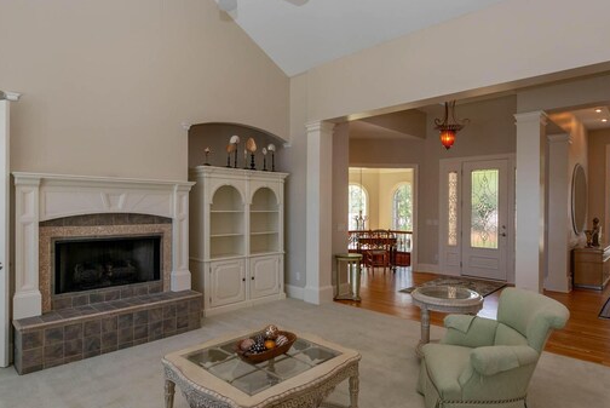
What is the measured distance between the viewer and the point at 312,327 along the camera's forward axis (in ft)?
15.4

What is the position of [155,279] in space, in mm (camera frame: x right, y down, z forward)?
(-1790, 906, 4815)

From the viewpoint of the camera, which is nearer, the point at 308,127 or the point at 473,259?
the point at 308,127

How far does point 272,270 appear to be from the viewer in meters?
6.02

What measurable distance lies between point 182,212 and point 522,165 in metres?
4.82

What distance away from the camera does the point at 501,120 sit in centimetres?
767

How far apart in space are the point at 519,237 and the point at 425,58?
2920 mm

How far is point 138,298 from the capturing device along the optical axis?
4519 millimetres

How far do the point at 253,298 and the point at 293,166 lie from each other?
2.12 metres

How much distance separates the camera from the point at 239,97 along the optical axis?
5.68 m

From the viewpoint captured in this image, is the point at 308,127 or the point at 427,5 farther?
the point at 308,127

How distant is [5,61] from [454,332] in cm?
465

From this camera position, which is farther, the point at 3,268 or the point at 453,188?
the point at 453,188

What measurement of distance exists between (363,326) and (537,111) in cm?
397

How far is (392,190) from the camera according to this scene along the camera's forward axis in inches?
551

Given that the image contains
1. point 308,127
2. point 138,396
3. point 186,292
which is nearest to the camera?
point 138,396

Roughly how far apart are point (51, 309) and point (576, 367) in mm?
5048

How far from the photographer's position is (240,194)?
5.71 m

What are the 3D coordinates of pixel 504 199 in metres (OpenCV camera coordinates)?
(3.94, -0.09, 7.59)

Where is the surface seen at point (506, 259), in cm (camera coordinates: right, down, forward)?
(394, 109, 750)

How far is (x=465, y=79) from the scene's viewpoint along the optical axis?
414cm

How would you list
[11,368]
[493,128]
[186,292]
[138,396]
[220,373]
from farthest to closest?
[493,128] → [186,292] → [11,368] → [138,396] → [220,373]

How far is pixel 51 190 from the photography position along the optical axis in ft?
13.1
